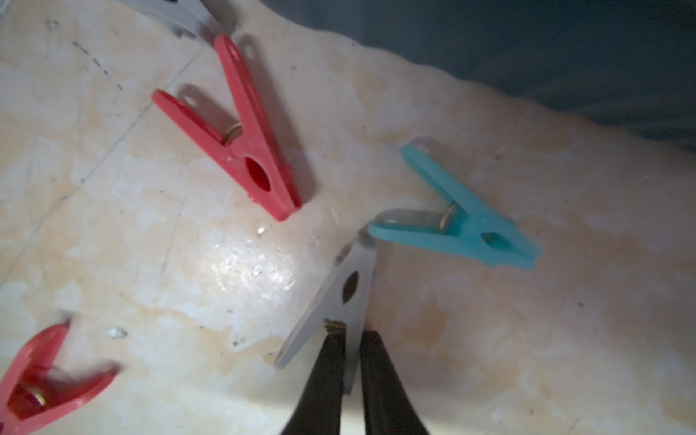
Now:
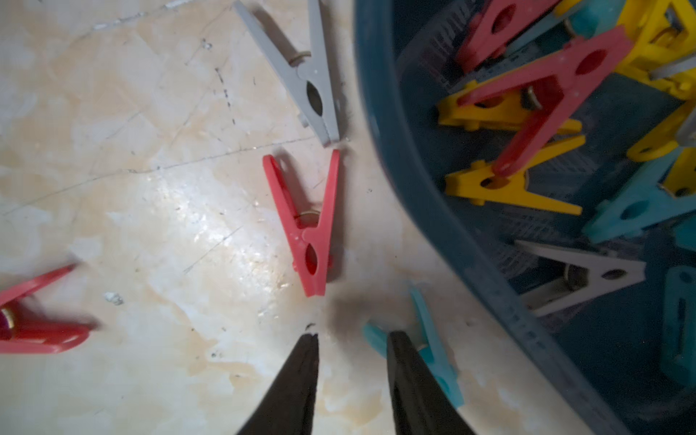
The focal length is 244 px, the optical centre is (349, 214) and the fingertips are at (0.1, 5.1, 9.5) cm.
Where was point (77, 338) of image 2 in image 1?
[101, 385]
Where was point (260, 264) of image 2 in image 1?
[226, 223]
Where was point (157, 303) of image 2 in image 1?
[156, 317]
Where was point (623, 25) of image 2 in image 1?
out of view
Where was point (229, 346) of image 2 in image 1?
[245, 326]
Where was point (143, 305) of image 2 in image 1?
[145, 326]
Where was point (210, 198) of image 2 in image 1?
[142, 181]
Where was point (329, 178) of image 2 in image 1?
[224, 66]
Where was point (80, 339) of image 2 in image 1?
[104, 385]
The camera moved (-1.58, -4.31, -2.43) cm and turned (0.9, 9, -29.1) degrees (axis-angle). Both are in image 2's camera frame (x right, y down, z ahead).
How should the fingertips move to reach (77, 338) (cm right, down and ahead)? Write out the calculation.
Same point in image 1: (101, 385)
Lens distortion: small
With the camera's turn undone = (101, 385) rotated by (-0.9, -9, 29.1) degrees = (-67, 243)
Parallax in x = -67 - 77 = -144 px
Pixels from centre = -67 - 349 = -416 px
Depth = (focal length · move right - pixels from centre · move ahead) / parallax = (244 · (-1.58) - (-416) · (-2.43)) / (-144) = (-385.52 - 1010.88) / (-144) = -1396.4 / (-144) = 9.7 cm
Right of the camera ≈ -10.9 cm
Down from the camera ≈ 4.6 cm
Offset = (right, down, depth) - fingertips = (-10.9, 4.6, 9.7) - (0.1, 5.1, 9.5) = (-11.0, -0.5, 0.2) cm
Is that point where the fingertips would close? no
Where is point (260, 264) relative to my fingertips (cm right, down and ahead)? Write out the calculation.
Same point in image 1: (226, 223)
Lens distortion: small
With the camera's turn undone = (226, 223) rotated by (-0.9, -9, 29.1) degrees = (187, 151)
Parallax in y = 151 - 264 = -113 px
Pixels from centre = 151 - 214 = -63 px
Depth = (focal length · move down - pixels from centre · move ahead) / parallax = (244 · (-4.31) - (-63) · (-2.43)) / (-113) = (-1051.64 - 153.09) / (-113) = -1204.73 / (-113) = 10.7 cm
Right of the camera = (x - centre x) · depth / focal length = (260 - 349) · 10.7 / 244 = -3.9 cm
Down from the camera = (y - centre y) · depth / focal length = (264 - 214) · 10.7 / 244 = 2.2 cm
Offset = (right, down, depth) - fingertips = (-3.9, 2.2, 10.7) - (0.1, 5.1, 9.5) = (-4.0, -2.9, 1.2) cm
Is that point where the fingertips would close? no
